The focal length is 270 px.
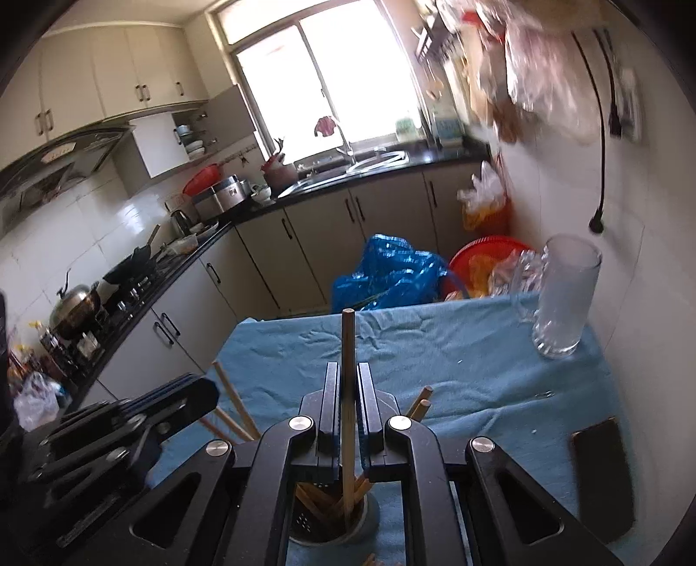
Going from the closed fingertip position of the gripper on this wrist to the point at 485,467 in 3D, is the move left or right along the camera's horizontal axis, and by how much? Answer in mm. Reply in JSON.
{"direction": "right", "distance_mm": 39}

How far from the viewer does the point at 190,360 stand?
1064mm

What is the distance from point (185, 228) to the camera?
151.3cm

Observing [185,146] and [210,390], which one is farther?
[185,146]

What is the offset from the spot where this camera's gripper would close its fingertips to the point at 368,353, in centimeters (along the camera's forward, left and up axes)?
(28.1, -3.9, -4.6)

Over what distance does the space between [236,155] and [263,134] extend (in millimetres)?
255

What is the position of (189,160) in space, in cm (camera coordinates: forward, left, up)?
(138.8, 102.6, 93.7)

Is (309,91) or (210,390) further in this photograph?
(309,91)

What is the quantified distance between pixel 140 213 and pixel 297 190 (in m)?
1.06

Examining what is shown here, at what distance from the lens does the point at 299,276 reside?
1616 mm

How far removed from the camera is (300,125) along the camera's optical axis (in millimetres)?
1577

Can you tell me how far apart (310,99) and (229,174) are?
837 millimetres

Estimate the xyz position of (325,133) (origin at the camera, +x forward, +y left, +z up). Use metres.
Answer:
(1.334, 0.102, 0.975)

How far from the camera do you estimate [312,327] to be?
506 mm

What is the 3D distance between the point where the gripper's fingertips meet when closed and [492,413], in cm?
24.5

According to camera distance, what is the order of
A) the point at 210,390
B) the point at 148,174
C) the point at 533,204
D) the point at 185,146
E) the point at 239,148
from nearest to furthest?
the point at 210,390, the point at 533,204, the point at 148,174, the point at 185,146, the point at 239,148

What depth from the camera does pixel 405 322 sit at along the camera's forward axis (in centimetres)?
43.7

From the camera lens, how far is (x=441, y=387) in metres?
0.32

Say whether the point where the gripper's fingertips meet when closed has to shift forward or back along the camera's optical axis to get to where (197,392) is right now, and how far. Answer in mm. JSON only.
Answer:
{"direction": "back", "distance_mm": 19}

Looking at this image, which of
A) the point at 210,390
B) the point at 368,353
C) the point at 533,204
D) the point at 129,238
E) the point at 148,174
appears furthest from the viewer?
the point at 129,238

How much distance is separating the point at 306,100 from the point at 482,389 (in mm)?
1937

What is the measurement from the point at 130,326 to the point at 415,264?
3.411 ft

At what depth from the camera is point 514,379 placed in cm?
28.6

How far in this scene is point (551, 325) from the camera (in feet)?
0.90

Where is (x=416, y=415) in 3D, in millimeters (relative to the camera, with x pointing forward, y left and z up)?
(115, -35, -54)

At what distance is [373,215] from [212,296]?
0.91 metres

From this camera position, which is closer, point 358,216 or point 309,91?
point 358,216
